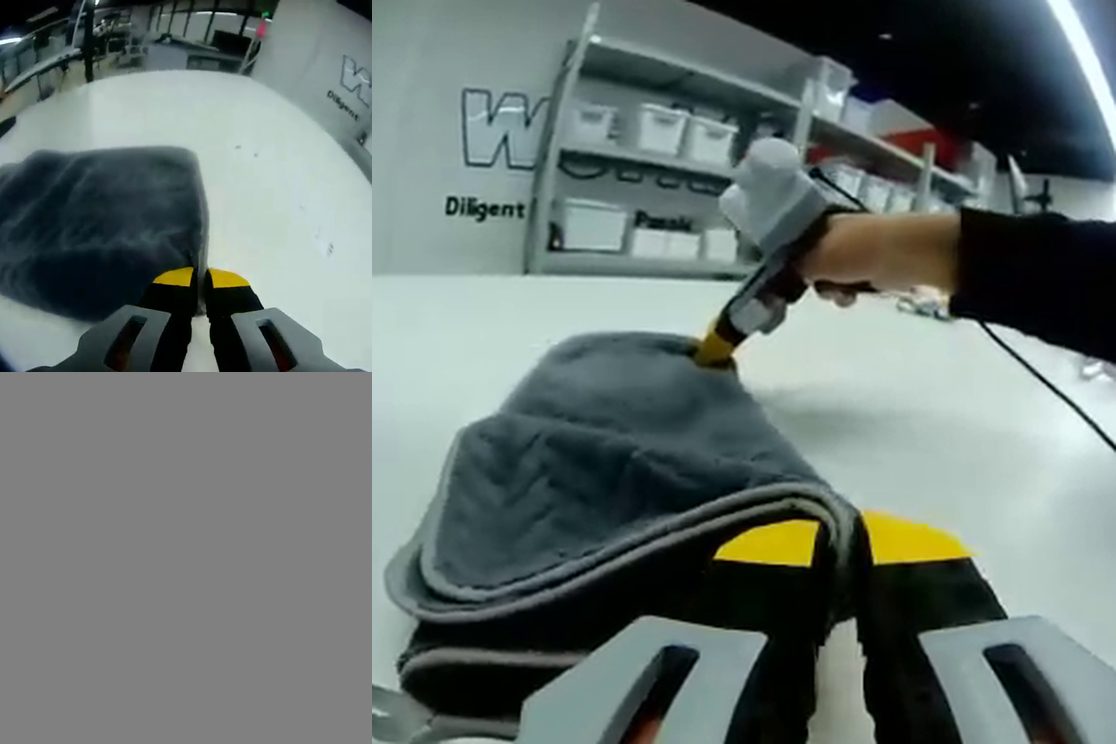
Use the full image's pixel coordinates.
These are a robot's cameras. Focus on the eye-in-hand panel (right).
- Give the range difference of pixel (719, 124) relative to the white table at (994, 453). I need it in millimeters.
- 1869 millimeters
- Depth estimate for pixel (1101, 31), please. I need it in millimeters.
- 1466 millimeters
- Is pixel (786, 219) less than 150 millimeters out from the lens? Return a boolean.
- false
- What is the distance between the camera and pixel (760, 606) in millimeters?
- 74 millimeters
- What's the range from the camera to pixel (521, 56) in millimeters?
- 1868 millimeters
- Taking depth into account, what's the distance between pixel (719, 124) and the white table at (994, 453) in millimeters?
- 2396 millimeters
- Is it pixel (1062, 622) or pixel (583, 107) that's closer to the camera?
- pixel (1062, 622)
